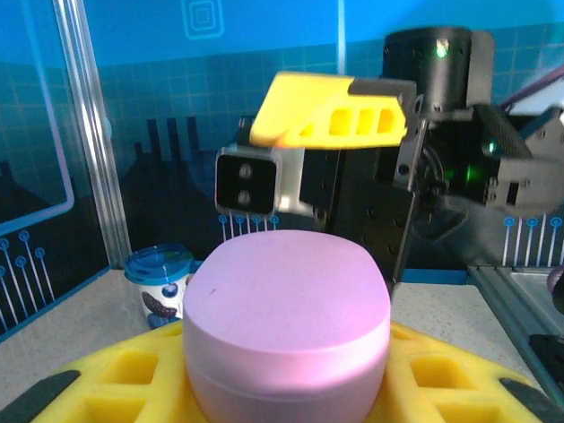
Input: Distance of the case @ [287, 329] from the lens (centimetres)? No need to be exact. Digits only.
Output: 6
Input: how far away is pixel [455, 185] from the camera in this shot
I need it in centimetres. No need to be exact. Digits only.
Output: 25
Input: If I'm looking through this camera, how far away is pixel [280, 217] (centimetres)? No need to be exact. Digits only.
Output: 70
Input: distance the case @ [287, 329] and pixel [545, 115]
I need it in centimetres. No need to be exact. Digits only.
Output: 26
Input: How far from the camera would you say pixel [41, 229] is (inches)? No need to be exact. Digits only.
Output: 24
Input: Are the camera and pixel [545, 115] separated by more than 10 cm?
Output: Yes.
